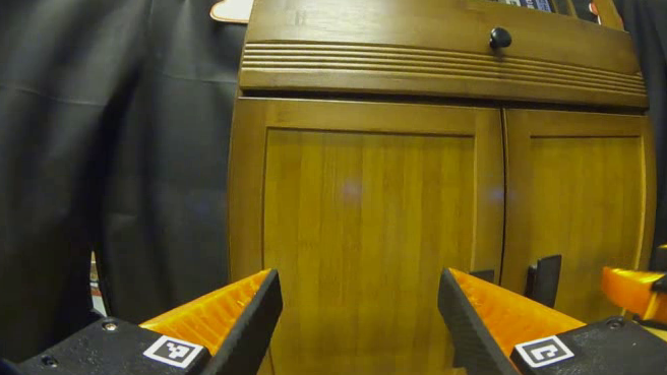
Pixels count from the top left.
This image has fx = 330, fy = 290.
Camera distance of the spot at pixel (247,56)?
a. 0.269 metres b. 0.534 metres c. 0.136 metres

a. 0.269 metres

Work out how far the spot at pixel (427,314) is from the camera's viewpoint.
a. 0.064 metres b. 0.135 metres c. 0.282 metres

c. 0.282 metres

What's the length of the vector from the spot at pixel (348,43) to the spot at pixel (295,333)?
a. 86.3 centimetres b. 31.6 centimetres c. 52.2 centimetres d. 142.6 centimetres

b. 31.6 centimetres

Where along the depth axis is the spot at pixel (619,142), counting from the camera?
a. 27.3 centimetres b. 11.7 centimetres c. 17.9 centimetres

a. 27.3 centimetres

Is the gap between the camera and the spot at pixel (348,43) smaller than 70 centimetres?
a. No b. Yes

b. Yes

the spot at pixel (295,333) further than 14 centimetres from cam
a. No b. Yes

b. Yes

